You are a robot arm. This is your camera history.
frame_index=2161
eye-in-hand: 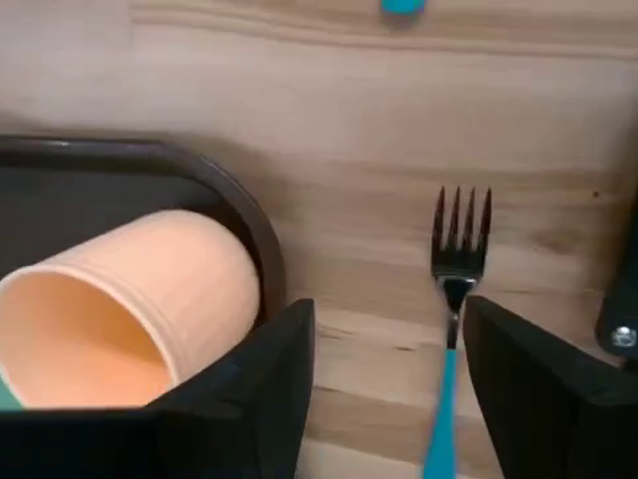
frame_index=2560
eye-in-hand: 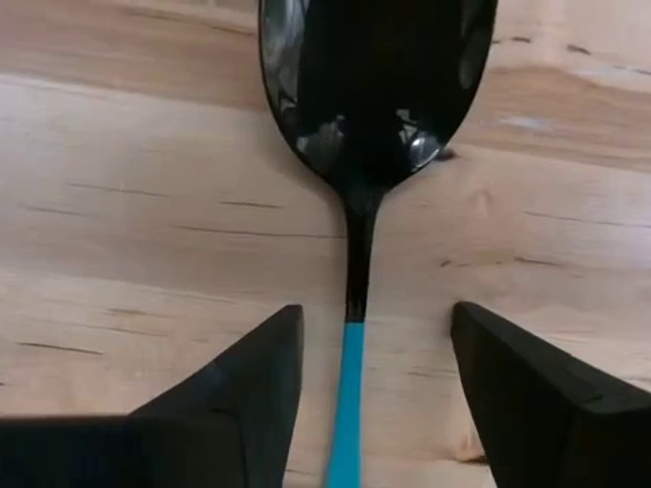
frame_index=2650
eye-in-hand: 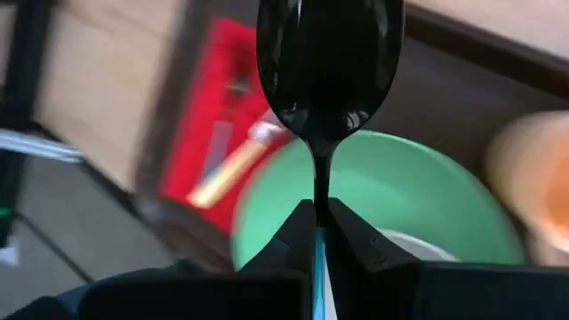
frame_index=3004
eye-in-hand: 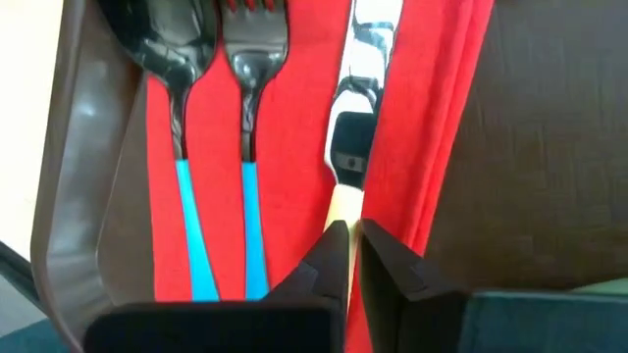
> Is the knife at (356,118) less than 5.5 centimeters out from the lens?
no
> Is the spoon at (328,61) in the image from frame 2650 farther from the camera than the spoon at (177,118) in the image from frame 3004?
no
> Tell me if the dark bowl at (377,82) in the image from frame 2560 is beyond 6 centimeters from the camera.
yes
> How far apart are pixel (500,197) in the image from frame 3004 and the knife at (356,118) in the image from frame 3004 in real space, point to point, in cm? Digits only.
5.9
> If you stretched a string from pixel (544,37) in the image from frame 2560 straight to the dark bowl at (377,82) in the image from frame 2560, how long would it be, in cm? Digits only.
3.7
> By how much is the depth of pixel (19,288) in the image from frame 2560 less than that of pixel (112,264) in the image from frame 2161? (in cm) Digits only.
6.8
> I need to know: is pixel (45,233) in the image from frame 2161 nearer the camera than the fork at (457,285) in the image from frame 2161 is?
no
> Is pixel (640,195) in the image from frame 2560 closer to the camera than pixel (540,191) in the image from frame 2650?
yes
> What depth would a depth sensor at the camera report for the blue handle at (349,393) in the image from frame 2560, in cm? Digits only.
11.3
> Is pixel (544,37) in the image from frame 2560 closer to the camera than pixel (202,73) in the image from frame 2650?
yes
